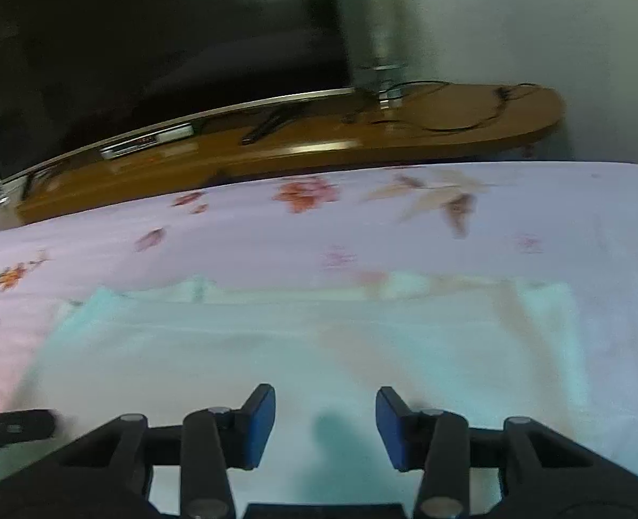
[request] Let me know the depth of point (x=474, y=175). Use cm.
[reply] Around 38.4 centimeters.
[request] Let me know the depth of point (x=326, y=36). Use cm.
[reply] Around 71.5 centimeters.
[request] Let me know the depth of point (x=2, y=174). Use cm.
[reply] Around 101.3 centimeters.
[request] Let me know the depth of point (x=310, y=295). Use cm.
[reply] Around 28.6 centimeters.
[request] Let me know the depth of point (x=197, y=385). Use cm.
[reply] Around 23.4 centimeters.
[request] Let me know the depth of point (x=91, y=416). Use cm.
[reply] Around 22.3 centimeters.
